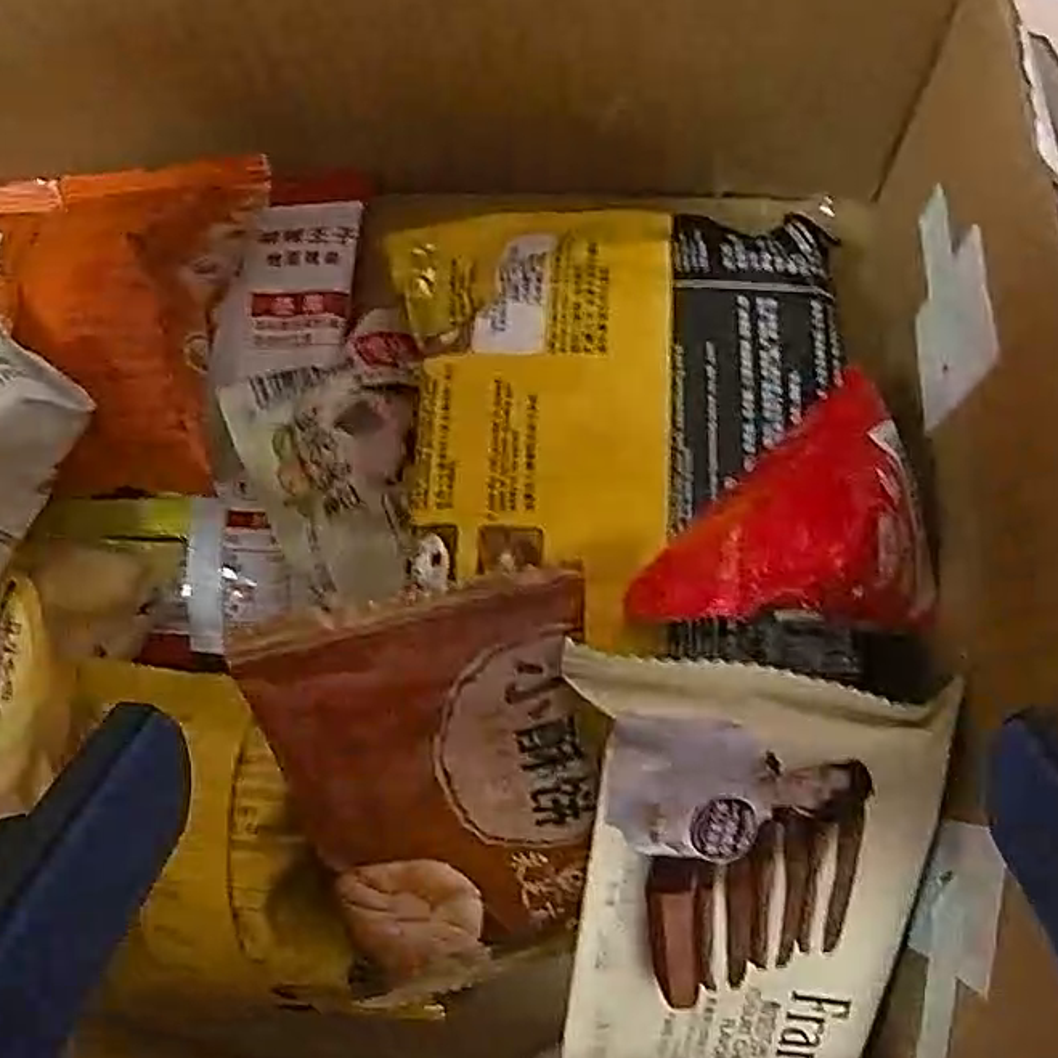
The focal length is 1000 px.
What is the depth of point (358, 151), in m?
0.256
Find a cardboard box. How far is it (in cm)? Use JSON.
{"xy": [443, 40], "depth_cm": 21.3}
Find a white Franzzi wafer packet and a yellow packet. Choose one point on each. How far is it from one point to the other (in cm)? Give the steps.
White Franzzi wafer packet: at (765, 830), depth ≈ 17.0 cm
Yellow packet: at (541, 317), depth ≈ 22.0 cm
Gap in the image plane ≈ 10.7 cm
Depth gap = 22.0 - 17.0 = 5.0 cm
Total distance = √(gap in the image plane² + depth gap²) = √(10.7² + 5.0²) = 11.8 cm
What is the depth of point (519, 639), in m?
0.181
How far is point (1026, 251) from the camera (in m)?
0.165
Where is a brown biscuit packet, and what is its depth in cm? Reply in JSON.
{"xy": [443, 781], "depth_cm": 17.9}
